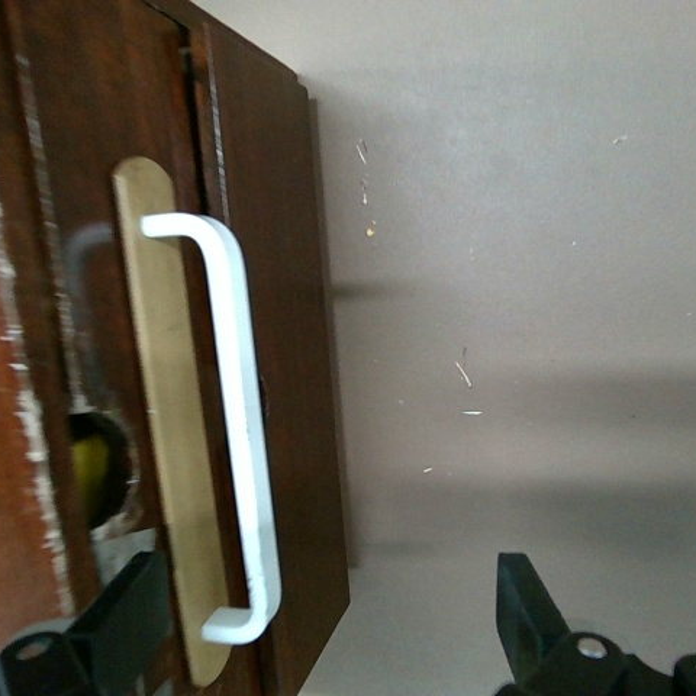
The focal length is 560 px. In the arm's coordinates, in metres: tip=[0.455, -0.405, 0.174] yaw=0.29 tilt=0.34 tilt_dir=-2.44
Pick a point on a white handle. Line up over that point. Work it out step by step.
White handle: pixel (234, 627)
Spot straight below the gripper: (447, 390)
Offset right in the image ≈ -0.053 m
Offset up in the image ≈ -0.053 m
Image right, in the arm's axes = (cos(yaw), sin(yaw)) = (cos(0.29), sin(0.29)) = (0.958, 0.286)
Image up, in the arm's axes = (-sin(yaw), cos(yaw)) = (-0.286, 0.958)
Move = offset right × image right + offset up × image up = -0.053 × (0.958, 0.286) + (-0.053) × (-0.286, 0.958) = (-0.036, -0.066) m
Target = tip + move = (0.455, -0.405) + (-0.036, -0.066) = (0.419, -0.471) m
Distance to move = √((-0.036)² + (-0.066)²) = 0.075 m
Lined up to begin with (within 0.02 m)? 0.075 ≥ 0.02, so no
